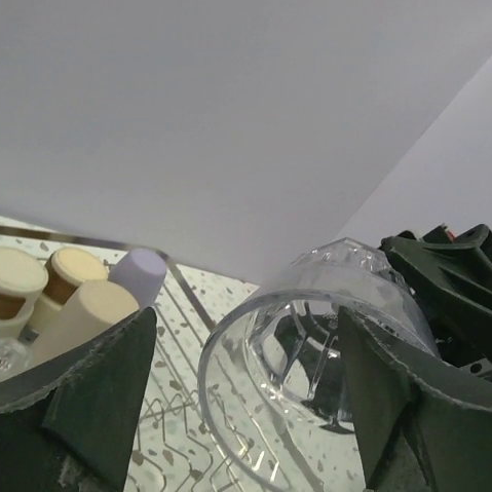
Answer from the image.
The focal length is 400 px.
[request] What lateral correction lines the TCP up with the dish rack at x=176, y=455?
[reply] That's 10.5 centimeters left.
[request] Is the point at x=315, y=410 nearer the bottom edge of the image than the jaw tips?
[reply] Yes.
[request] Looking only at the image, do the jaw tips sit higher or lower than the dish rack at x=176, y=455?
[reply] In the image, the jaw tips appear higher than the dish rack at x=176, y=455.
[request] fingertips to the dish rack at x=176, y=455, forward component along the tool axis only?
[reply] The dish rack at x=176, y=455 is 5.3 centimeters ahead.
